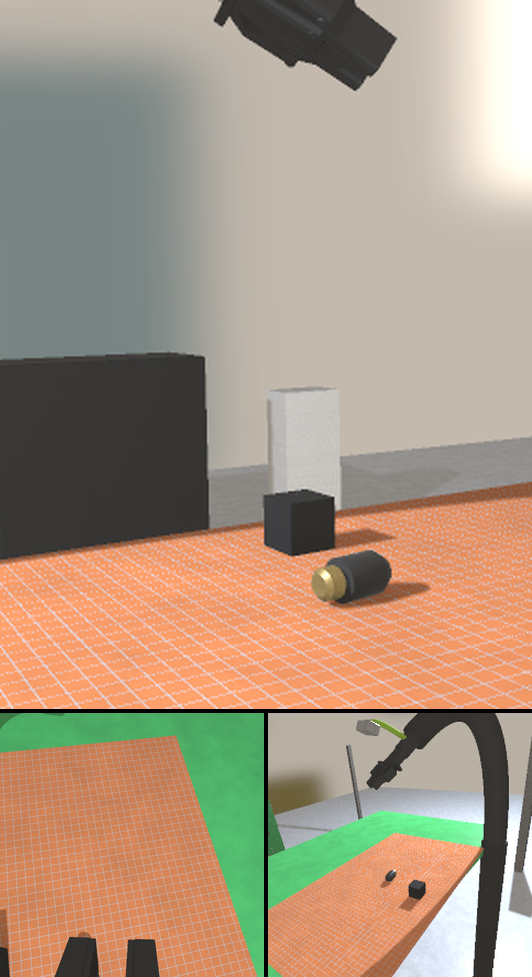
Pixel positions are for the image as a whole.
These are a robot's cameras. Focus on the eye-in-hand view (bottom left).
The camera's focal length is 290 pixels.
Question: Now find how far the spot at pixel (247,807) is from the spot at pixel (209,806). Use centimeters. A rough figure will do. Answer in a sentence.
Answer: The distance separating the spot at pixel (209,806) and the spot at pixel (247,807) is roughly 7 cm.

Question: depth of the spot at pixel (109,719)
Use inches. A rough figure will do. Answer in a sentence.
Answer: Relative to the camera, the spot at pixel (109,719) sits at a depth of 21 in.

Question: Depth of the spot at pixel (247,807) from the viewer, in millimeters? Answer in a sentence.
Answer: Seen from the camera, the spot at pixel (247,807) lies at a depth of 488 mm.

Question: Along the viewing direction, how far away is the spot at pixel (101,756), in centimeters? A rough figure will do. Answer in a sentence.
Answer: From the lens, the spot at pixel (101,756) is about 51 cm away.

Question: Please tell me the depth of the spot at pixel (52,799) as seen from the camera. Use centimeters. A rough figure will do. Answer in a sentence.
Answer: Looking through the camera, the spot at pixel (52,799) is about 47 cm away.

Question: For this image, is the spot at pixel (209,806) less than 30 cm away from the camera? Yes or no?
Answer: no

